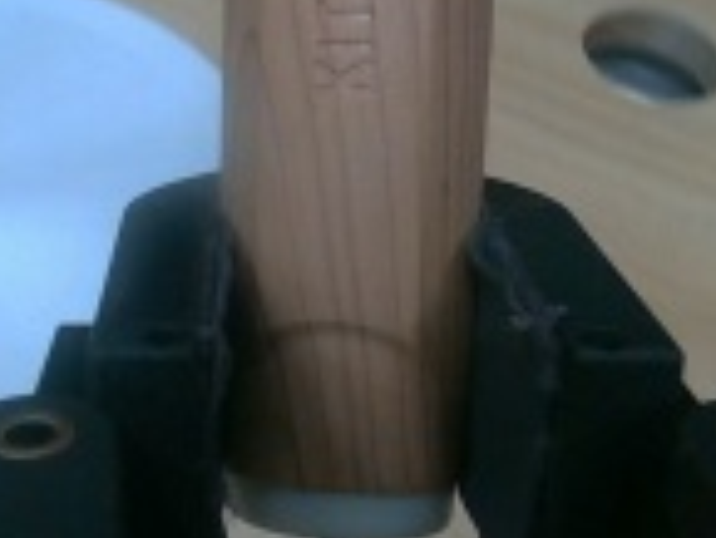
whats closer to the camera the point at x=545, y=76 or the point at x=244, y=407

The point at x=244, y=407 is closer to the camera.

How much farther from the viewer is the point at x=66, y=22 than the point at x=456, y=278? (Unit: centimetres) No need to be exact.

25 cm more distance.

For this image, determine the depth of the point at x=81, y=17. (Unit: centimetres) No need to be exact.

35 cm from the camera.

Estimate the real-world distance between the point at x=318, y=244 and the point at x=545, y=76. (Unit: centimetres) No need to be exact.

Approximately 30 cm.

Is the point at x=318, y=244 more than 4 cm from where the picture was taken?

yes

For this image, determine the depth of the point at x=595, y=505. (Unit: centimetres) No need to be exact.

It's 8 cm away.

Find the distance between the point at x=81, y=17 and the point at x=595, y=505. (Unit: centimetres) No need to be exact.

Around 31 cm.

Find the distance between the point at x=66, y=22 and the point at x=244, y=407. (Unit: centimetres) No need to be exact.

My estimate is 28 cm.

